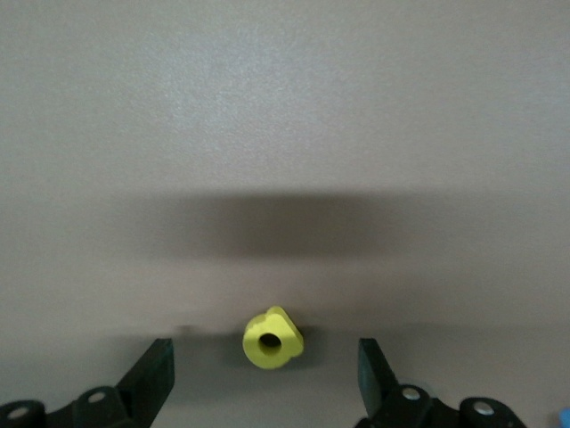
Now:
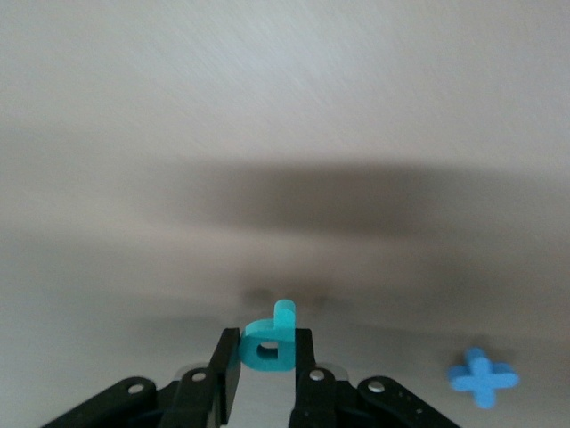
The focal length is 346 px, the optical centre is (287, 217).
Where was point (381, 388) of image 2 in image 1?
on the gripper
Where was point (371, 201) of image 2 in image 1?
[460, 288]
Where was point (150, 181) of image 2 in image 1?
[248, 294]
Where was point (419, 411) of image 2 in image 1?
on the gripper
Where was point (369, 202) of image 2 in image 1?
[457, 289]
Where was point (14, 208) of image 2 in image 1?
[106, 336]
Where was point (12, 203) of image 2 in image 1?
[103, 331]
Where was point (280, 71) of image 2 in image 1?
[370, 184]
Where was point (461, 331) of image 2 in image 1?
[554, 397]
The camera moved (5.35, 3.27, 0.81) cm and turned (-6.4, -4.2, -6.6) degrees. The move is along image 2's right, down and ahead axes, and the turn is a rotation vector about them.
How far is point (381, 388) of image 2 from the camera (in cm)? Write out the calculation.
Same point in image 1: it moves with the camera, so can't triangulate
Estimated depth ~ 10.7 cm
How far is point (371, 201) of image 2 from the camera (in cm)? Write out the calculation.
Same point in image 1: (460, 288)
Lens distortion: small
Without the rotation = (460, 288) rotated by (6.4, 4.2, 6.6) degrees = (482, 272)
Shift in x = 482 - 371 = 111 px
Pixels from centre = 482 - 287 = 195 px
Depth = (focal length * move right - pixels from centre * move ahead) / shift = (346 * 5.35 - 195 * 0.81) / 111 = (1851.1 - 157.95) / 111 = 1693.15 / 111 = 15.3 cm
